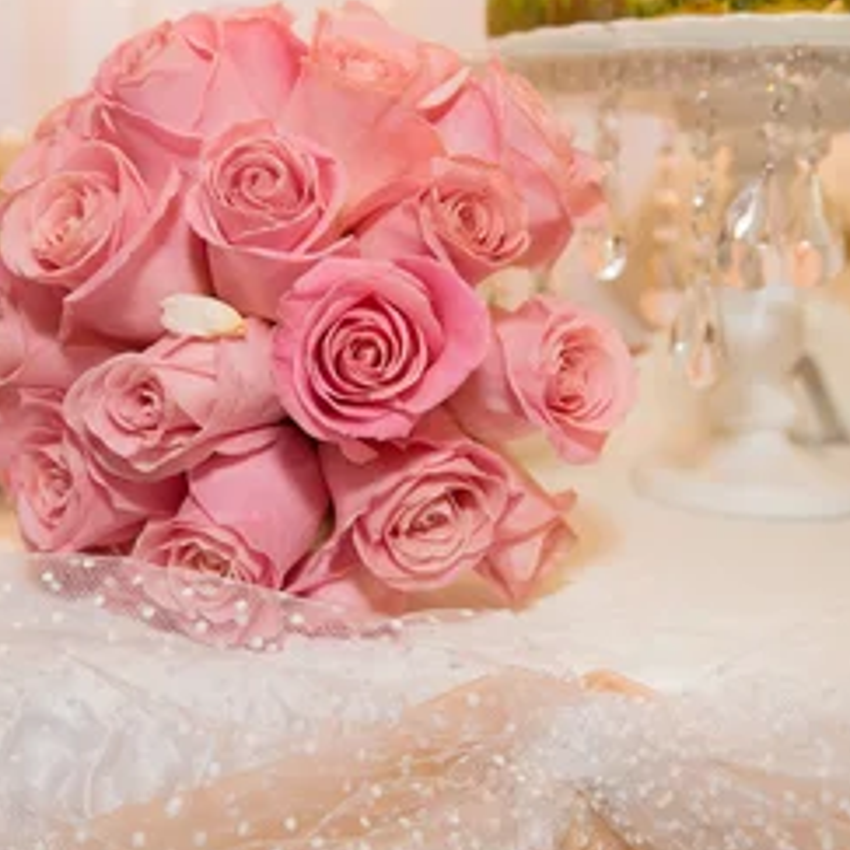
Distance from the white pedestal stand at (760, 431) to the pink rose bouquet at (285, 320) in cm? No need to be exact.
Answer: A string stretched from the pink rose bouquet at (285, 320) to the white pedestal stand at (760, 431) would measure 35 cm.
Distance from the spot at pixel (505, 166) to the spot at pixel (239, 729) in cm? No need to be exact.
Answer: A string stretched from the spot at pixel (239, 729) to the spot at pixel (505, 166) would measure 23 cm.
Distance from the spot at pixel (131, 785) to the spot at pixel (173, 627) in cm? No need to be exact.
Answer: A string stretched from the spot at pixel (173, 627) to the spot at pixel (131, 785) would measure 7 cm.
checking depth order, the pink rose bouquet at (285, 320) or the white pedestal stand at (760, 431) nearer the camera?
Answer: Between the white pedestal stand at (760, 431) and the pink rose bouquet at (285, 320), the nearer to the camera turns out to be the pink rose bouquet.
How far into the scene is the spot at pixel (131, 785), counting from the camera in cm? No need to be exact.
Answer: The depth of the spot at pixel (131, 785) is 51 cm.
Of the spot at pixel (505, 166) and the spot at pixel (239, 729), which one is farther from the camera?
Answer: Depth comparison of the spot at pixel (239, 729) and the spot at pixel (505, 166): the farther is the spot at pixel (505, 166).
Checking: how far is the spot at pixel (173, 627) from my camera right now in cm? No need to be exact.
Answer: The z-distance from the camera to the spot at pixel (173, 627) is 57 cm.
